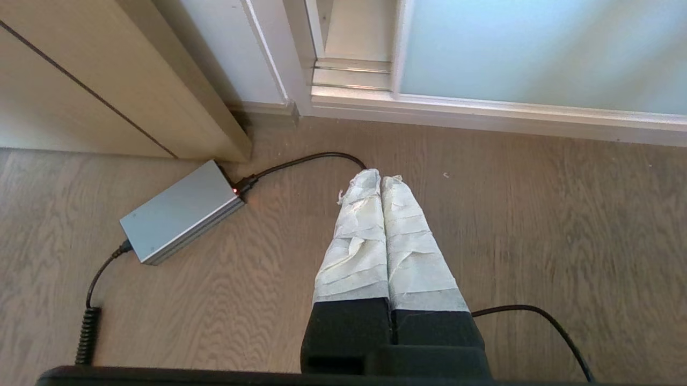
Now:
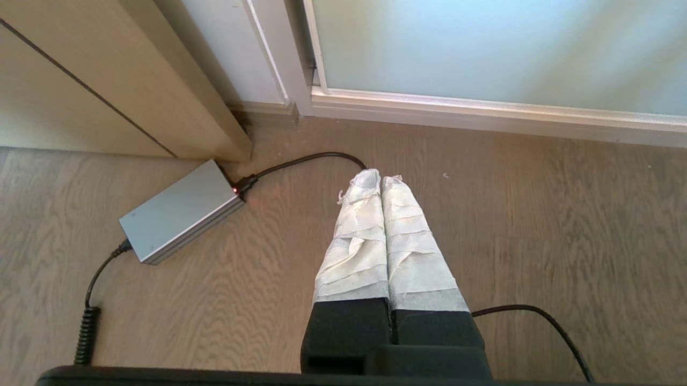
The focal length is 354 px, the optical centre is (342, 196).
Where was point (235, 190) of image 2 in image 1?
[235, 190]
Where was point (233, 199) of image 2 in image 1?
[233, 200]
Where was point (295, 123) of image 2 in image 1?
[295, 123]
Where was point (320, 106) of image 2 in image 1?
[320, 107]
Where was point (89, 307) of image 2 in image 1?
[90, 308]
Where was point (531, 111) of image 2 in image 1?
[531, 111]
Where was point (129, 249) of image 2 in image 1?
[129, 249]
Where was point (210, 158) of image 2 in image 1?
[210, 159]
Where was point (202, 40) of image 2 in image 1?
[201, 41]
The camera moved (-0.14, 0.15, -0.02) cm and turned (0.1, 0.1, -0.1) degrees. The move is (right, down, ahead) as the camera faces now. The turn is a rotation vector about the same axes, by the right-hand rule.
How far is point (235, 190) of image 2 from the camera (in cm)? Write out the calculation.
Same point in image 1: (235, 190)
Lens distortion: small
Without the rotation = (235, 190) rotated by (-0.1, -0.1, 0.1) degrees = (234, 190)
Parallax in x = 234 - 235 = -1 px, too small to triangulate
Estimated depth ≈ 67.2 cm
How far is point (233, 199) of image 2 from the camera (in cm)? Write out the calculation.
Same point in image 1: (233, 200)
Lens distortion: small
Without the rotation = (233, 200) rotated by (-0.1, -0.1, 0.1) degrees = (232, 200)
Parallax in x = 232 - 233 = -1 px, too small to triangulate
Estimated depth ≈ 66.4 cm
